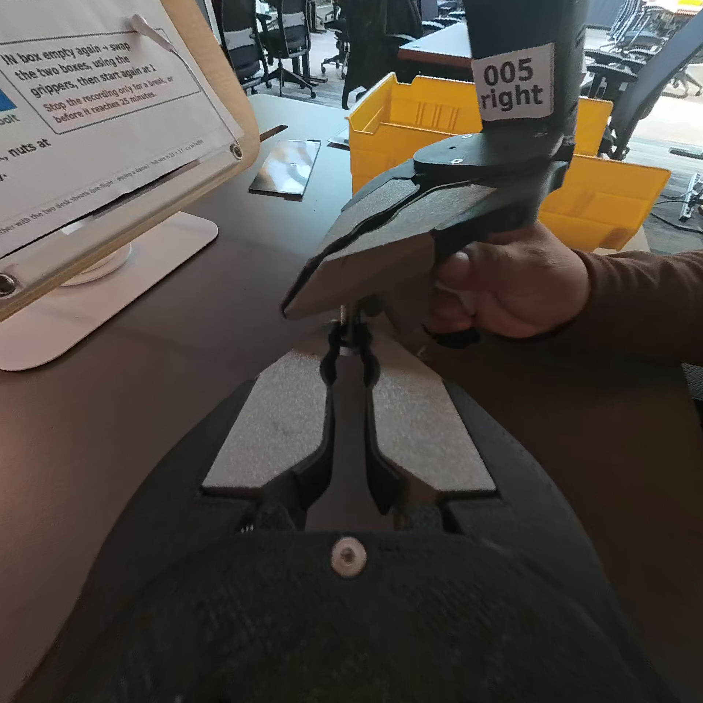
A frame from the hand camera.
- closest to lens, the yellow bin at (608, 197) or the wood-backed instruction board at (95, 125): The wood-backed instruction board.
- depth reading for the flat dark plate at (287, 171): 43.4cm.
- the spot at pixel (539, 622) distance from viewpoint: 4.3cm.
- depth at the spot at pixel (347, 365): 23.4cm.
